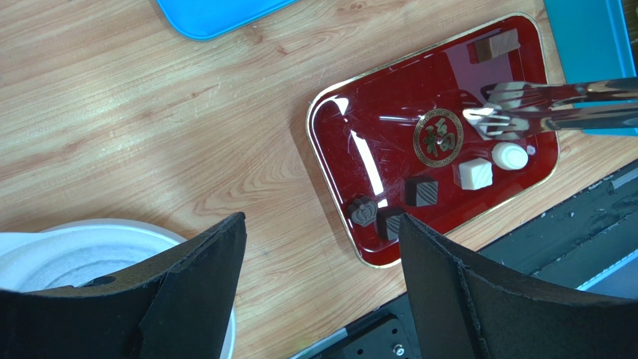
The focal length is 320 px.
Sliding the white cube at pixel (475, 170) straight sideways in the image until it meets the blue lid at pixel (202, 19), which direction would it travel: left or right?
left

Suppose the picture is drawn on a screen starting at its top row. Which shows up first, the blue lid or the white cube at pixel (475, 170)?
the blue lid

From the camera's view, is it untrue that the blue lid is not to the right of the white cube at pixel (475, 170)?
no

